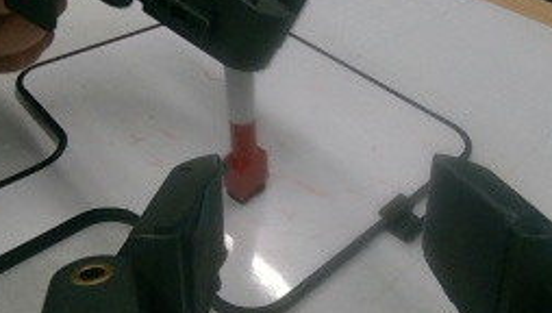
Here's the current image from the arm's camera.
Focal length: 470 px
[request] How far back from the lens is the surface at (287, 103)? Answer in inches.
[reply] 10.1 in from the camera.
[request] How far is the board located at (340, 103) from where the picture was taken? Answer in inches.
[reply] Estimated at 10.2 in.
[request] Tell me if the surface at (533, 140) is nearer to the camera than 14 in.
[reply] Yes
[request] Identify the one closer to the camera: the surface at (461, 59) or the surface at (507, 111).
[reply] the surface at (507, 111)
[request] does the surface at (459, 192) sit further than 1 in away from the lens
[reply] Yes
